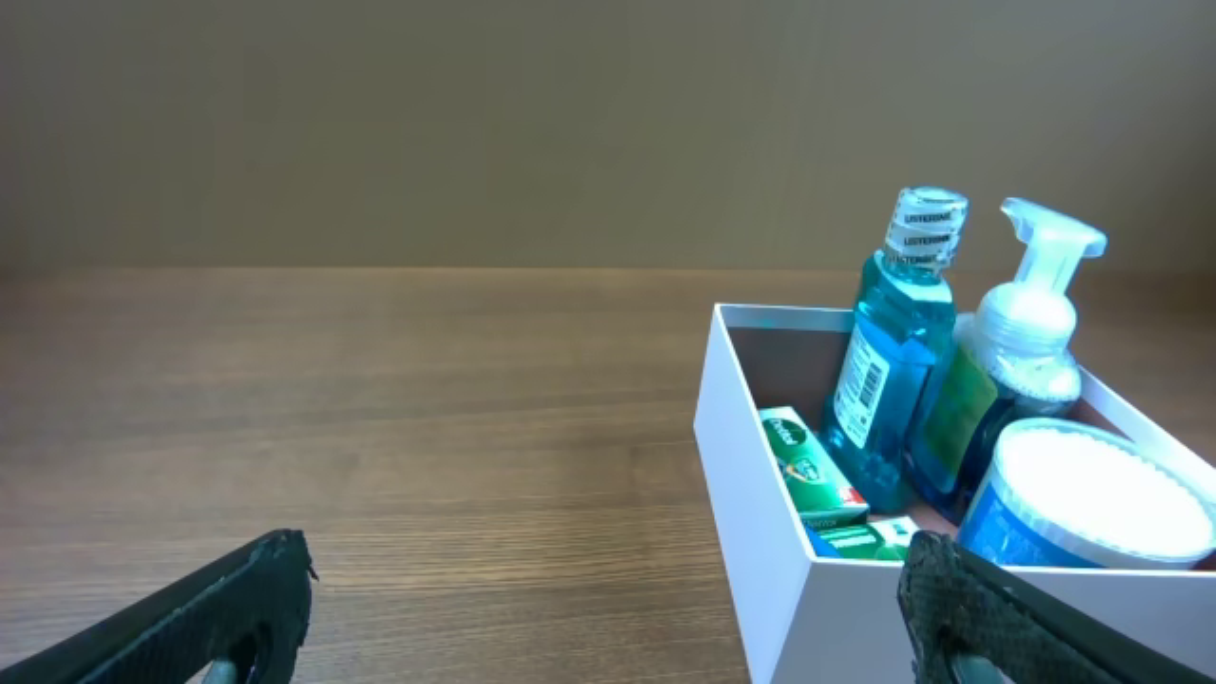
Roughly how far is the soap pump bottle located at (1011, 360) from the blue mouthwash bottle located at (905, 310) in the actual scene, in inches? 2.5
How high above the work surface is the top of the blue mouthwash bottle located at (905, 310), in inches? 6.8
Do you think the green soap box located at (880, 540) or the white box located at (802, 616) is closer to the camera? white box
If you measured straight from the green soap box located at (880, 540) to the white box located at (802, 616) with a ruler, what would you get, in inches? 4.0
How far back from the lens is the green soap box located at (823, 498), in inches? 12.7
